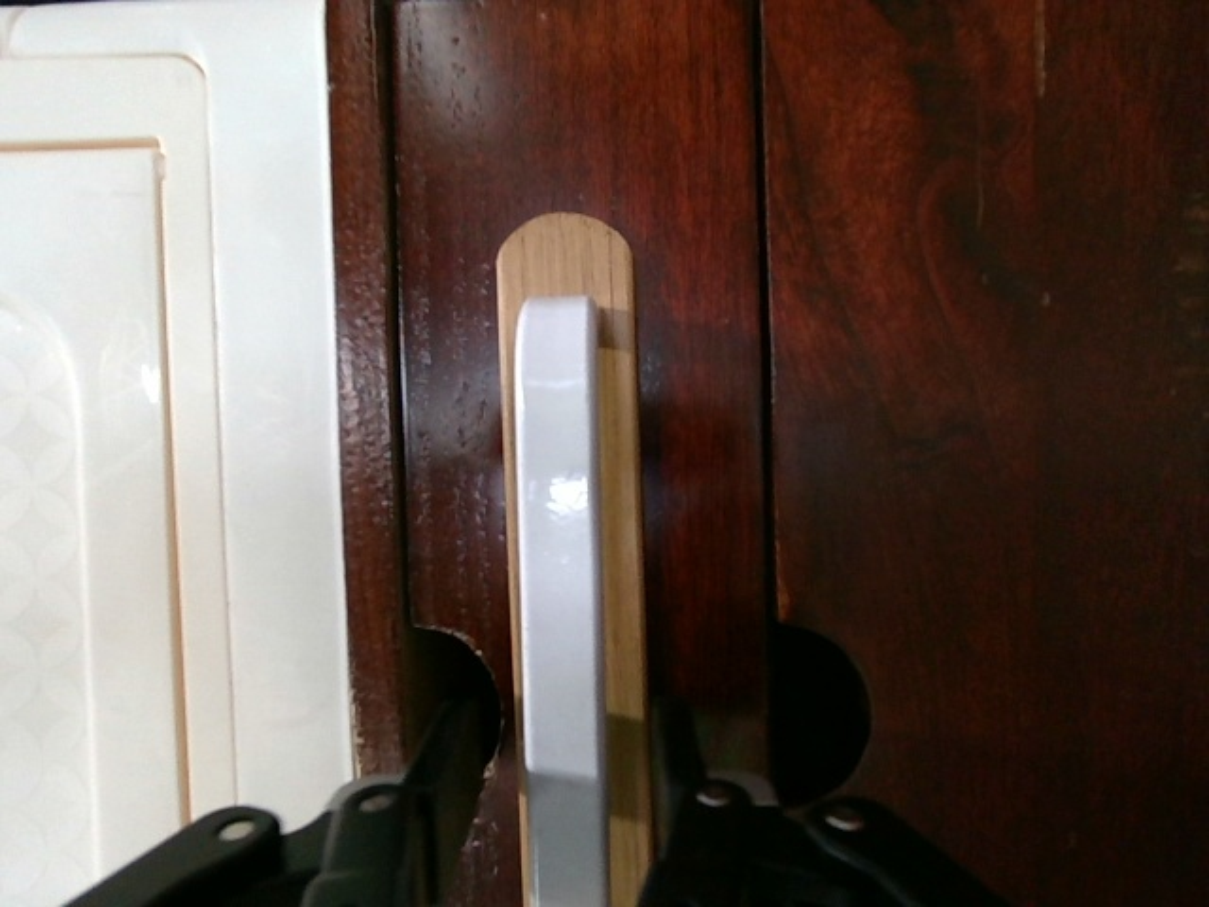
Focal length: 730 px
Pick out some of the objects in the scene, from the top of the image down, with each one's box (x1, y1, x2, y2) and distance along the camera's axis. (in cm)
- dark brown wooden cabinet: [329, 0, 1209, 905]; 15.4 cm
- white plastic cabinet: [0, 0, 351, 907]; 17.2 cm
- light wooden strip: [497, 214, 652, 907]; 15.8 cm
- white handle: [514, 297, 608, 907]; 13.2 cm

